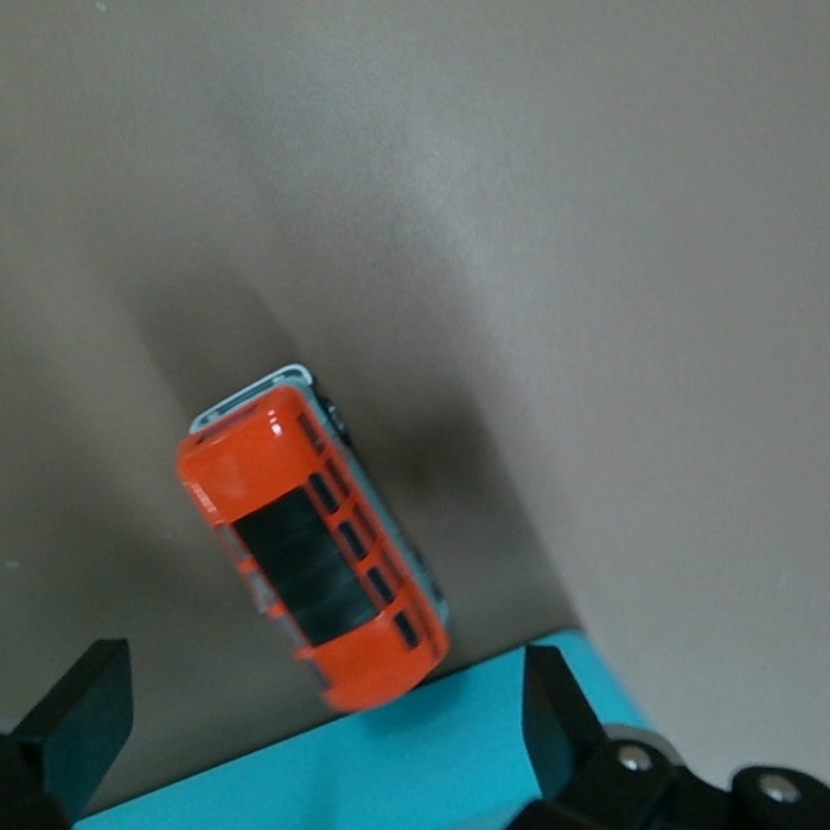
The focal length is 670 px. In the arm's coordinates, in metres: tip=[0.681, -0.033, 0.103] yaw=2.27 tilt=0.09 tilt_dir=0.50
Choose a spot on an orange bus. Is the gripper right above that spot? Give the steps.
Orange bus: at (322, 554)
Going straight down, the gripper lands at: (345, 572)
Offset right in the picture: about -0.007 m
Offset up in the picture: about 0.007 m
Picture right, in the arm's axes = (cos(yaw), sin(yaw)) = (cos(2.27), sin(2.27)) = (-0.644, 0.765)
Picture up, in the arm's axes = (-sin(yaw), cos(yaw)) = (-0.765, -0.644)
Move = offset right * picture right + offset up * picture up = -0.007 * (-0.644, 0.765) + 0.007 * (-0.765, -0.644) = (-0.001, -0.010) m
New position = tip + move = (0.681, -0.033) + (-0.001, -0.010) = (0.680, -0.043) m
Length of the move = sqrt((-0.001)^2 + (-0.010)^2) = 0.010 m
Lined up (within 0.02 m)? 0.010 < 0.02, so yes
